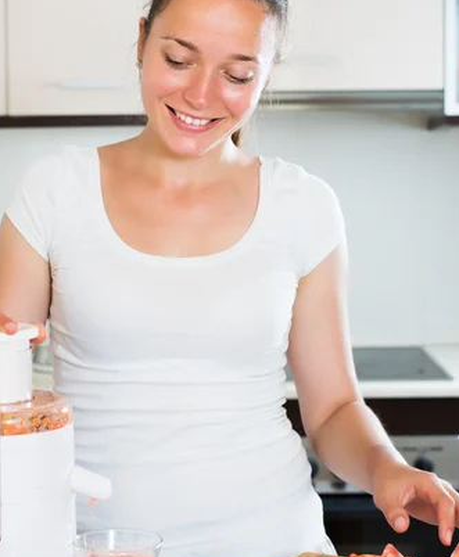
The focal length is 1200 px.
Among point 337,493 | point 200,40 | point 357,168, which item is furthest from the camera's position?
point 357,168

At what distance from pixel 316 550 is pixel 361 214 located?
1.70 meters

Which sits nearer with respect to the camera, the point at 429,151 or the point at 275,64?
the point at 275,64

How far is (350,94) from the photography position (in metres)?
2.74

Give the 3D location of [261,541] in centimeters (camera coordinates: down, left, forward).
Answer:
(33, -4, 148)

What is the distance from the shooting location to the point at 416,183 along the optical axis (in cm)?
308

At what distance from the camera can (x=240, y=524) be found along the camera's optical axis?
1.47m

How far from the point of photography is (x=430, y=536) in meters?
2.60

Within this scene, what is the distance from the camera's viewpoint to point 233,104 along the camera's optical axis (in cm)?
143

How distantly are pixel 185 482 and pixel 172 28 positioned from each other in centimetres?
55

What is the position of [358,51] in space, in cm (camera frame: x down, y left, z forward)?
(-51, -29, 273)

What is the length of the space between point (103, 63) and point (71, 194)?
127cm

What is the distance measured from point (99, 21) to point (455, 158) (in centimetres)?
98

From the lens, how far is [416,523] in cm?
257

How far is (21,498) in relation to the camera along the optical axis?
40.9 inches

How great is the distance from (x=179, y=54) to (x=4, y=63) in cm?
138

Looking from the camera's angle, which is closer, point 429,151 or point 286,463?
point 286,463

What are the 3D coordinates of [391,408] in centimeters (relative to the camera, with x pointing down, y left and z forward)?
(28, -35, 256)

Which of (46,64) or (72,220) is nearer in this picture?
(72,220)

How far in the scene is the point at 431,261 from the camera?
10.2ft

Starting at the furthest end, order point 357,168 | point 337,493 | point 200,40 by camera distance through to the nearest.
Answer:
point 357,168 → point 337,493 → point 200,40

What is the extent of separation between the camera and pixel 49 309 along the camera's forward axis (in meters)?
1.56

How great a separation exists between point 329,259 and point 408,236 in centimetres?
157
